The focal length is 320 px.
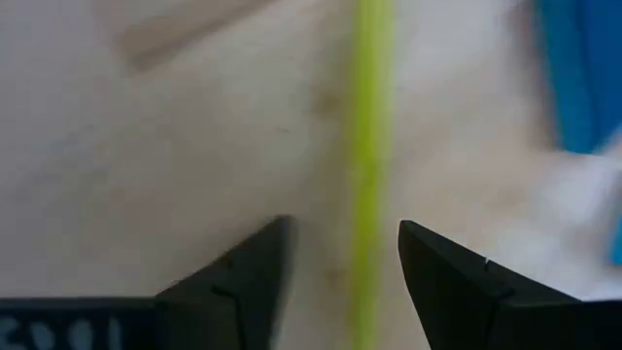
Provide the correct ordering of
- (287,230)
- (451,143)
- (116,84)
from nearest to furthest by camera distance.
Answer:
(116,84) < (287,230) < (451,143)

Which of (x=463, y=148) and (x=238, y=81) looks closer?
(x=238, y=81)

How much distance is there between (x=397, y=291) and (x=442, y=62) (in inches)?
3.87

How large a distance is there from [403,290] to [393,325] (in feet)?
0.06

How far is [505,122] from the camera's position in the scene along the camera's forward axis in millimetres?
148

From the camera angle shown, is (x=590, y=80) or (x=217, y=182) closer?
(x=217, y=182)

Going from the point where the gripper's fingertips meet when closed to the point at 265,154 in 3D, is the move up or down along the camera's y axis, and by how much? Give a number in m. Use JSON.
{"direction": "up", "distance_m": 0.027}

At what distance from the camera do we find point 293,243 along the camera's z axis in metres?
0.11

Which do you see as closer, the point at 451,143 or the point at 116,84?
the point at 116,84

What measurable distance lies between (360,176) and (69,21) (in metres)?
0.10

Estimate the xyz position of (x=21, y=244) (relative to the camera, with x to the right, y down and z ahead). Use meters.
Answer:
(-0.075, 0.017, 0.080)

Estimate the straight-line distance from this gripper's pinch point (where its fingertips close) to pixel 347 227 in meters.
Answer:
0.01

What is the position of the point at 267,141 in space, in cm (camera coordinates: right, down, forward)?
(-1.5, -1.2, 10.2)

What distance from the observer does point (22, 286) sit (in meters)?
0.08

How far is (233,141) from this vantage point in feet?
0.32

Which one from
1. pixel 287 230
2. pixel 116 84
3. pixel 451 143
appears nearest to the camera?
pixel 116 84

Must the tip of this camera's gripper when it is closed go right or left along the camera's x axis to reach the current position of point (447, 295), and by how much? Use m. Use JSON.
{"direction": "right", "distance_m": 0.021}

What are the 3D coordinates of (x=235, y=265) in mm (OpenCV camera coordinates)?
(-18, 20, 70)

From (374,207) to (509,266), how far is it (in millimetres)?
103

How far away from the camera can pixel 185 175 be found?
0.305 feet

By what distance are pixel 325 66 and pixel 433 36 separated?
4.9 centimetres

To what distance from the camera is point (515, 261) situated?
0.17 m

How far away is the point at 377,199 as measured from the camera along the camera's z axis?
0.12m

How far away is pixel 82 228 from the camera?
0.278ft

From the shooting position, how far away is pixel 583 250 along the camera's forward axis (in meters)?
0.20

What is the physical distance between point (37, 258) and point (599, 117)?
23.8 centimetres

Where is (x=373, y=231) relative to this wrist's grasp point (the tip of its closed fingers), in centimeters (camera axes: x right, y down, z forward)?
(1.4, 0.2, 1.7)
